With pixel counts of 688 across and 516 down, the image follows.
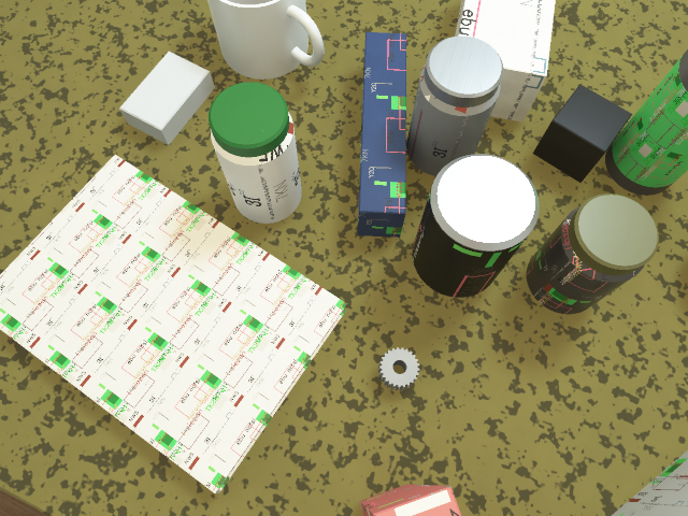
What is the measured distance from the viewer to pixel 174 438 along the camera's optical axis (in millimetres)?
411

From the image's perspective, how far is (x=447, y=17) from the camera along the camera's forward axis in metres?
0.581

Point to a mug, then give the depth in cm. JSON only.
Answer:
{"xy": [266, 36], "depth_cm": 49.9}

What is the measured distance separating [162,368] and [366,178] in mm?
216

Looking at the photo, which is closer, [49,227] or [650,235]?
[650,235]

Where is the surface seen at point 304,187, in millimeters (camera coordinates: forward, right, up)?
(508, -35, 63)

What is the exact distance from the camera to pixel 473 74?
16.18 inches

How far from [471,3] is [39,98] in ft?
1.351

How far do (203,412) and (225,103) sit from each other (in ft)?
0.733

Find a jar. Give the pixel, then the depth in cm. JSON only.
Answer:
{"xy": [257, 151], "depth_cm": 38.7}

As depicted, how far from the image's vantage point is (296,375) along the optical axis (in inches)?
16.87

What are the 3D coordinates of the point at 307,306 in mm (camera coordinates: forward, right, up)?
(448, -29, -39)

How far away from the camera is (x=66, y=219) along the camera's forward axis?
0.474 m

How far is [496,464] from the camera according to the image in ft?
1.388

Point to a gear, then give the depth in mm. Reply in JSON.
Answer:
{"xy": [400, 360], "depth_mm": 434}

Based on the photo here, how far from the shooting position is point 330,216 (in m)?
0.497

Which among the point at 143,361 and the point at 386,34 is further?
the point at 386,34

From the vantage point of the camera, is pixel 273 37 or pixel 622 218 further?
pixel 273 37

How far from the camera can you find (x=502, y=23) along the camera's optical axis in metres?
0.493

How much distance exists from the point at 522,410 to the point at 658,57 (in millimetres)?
384

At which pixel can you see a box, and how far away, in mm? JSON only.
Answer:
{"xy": [383, 137], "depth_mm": 472}
